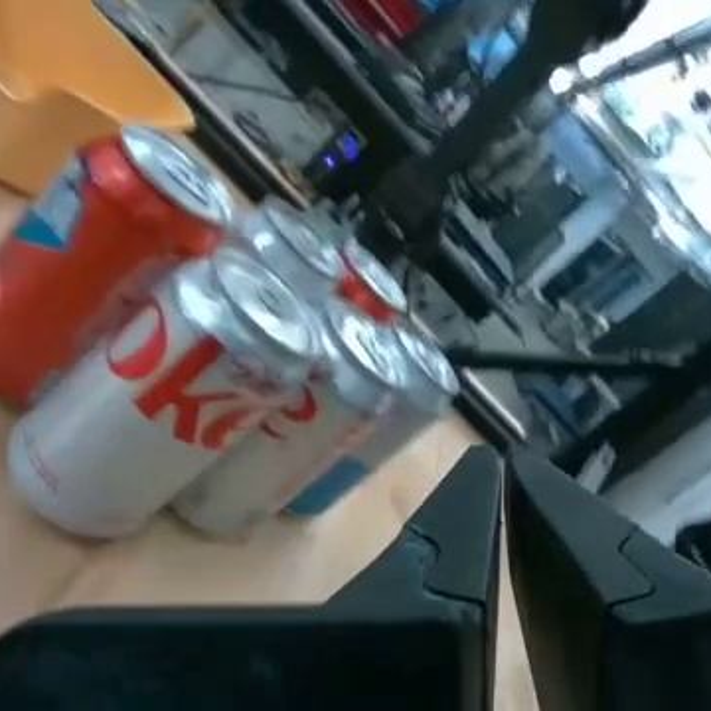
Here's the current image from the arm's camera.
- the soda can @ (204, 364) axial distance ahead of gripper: 10.6 centimetres
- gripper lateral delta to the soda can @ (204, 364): 9.1 centimetres left
